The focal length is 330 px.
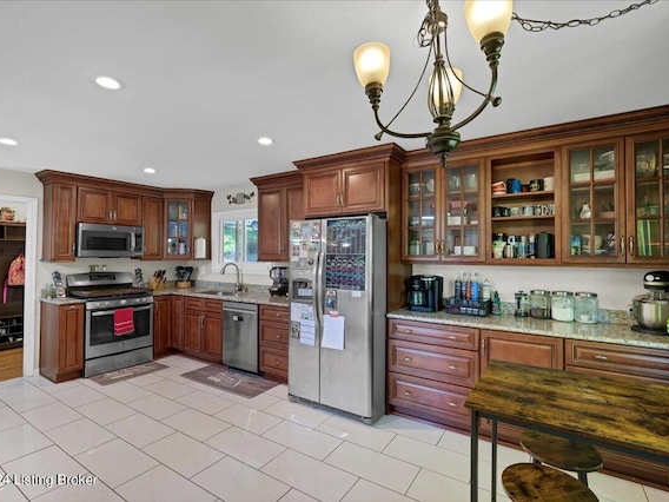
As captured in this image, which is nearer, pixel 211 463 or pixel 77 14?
pixel 77 14

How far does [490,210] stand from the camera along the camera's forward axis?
9.62 ft

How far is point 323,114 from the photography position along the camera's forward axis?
2392 millimetres

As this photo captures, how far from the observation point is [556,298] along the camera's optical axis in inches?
107

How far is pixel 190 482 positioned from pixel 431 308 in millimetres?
2287

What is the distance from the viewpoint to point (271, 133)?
2777mm

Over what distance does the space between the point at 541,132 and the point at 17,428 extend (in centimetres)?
502

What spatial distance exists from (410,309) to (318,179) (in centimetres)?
164

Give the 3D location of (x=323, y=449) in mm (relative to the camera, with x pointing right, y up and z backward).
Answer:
(-82, -1517, -2515)

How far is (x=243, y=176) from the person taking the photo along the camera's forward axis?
4.31m

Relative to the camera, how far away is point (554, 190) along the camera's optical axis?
2.71 meters

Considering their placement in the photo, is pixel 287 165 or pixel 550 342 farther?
pixel 287 165

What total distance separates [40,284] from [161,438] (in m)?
2.94

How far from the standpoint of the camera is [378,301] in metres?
2.97

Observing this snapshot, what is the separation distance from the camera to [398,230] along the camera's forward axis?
3287mm

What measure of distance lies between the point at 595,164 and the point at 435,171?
1263 millimetres

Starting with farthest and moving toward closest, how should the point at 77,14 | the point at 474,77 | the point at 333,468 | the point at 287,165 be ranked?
the point at 287,165 → the point at 333,468 → the point at 474,77 → the point at 77,14

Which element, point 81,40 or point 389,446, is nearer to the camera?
point 81,40

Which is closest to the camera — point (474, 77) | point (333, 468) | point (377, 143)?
point (474, 77)

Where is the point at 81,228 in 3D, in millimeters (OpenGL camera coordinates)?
(-3188, 290, -4242)

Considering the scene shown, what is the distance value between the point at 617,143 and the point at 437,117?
2.24 meters

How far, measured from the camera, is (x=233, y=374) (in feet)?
13.5

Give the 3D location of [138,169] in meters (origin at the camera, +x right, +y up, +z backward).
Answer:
(-2.32, 0.97, -3.97)
